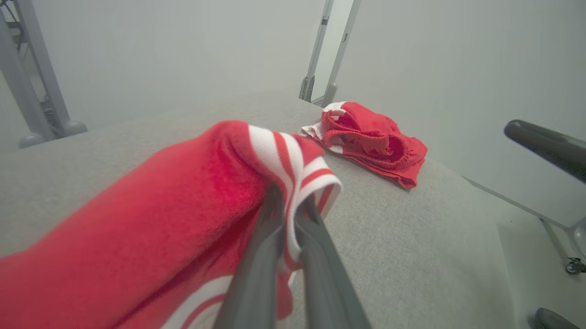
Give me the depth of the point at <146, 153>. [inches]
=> 9.1 inches
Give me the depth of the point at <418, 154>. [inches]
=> 11.8 inches
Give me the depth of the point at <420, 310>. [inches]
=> 6.8 inches
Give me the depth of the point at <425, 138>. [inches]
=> 37.7 inches
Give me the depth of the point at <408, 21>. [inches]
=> 32.4 inches
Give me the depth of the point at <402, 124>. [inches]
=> 38.5 inches
